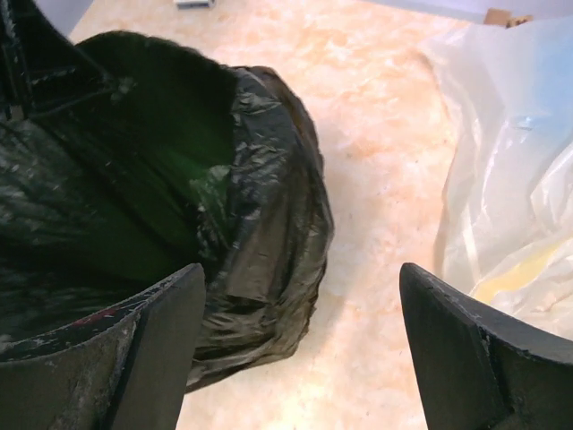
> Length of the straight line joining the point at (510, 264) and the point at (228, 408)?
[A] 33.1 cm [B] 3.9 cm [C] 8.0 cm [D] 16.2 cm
A
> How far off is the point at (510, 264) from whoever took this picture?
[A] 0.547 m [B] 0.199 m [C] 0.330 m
C
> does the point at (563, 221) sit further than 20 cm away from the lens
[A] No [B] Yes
B
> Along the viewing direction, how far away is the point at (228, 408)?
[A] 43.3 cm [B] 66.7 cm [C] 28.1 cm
A
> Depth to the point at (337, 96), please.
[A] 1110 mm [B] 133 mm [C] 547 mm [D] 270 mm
C
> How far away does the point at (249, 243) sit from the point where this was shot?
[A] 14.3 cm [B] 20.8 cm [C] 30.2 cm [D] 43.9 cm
B
